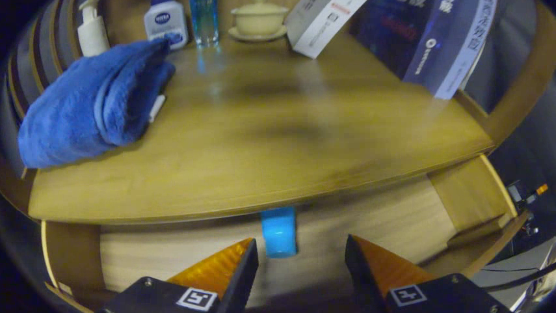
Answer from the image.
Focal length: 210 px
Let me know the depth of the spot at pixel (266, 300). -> Around 182 millimeters
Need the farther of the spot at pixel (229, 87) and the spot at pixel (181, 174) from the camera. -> The spot at pixel (229, 87)
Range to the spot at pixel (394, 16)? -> Around 186 millimeters
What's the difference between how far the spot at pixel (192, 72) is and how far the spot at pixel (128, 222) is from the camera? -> Around 106 millimeters
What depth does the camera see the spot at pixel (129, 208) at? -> Around 115 millimeters
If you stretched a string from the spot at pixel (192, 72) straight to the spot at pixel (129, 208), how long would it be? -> Around 184 millimeters
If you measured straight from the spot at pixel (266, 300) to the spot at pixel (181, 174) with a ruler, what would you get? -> Around 179 millimeters
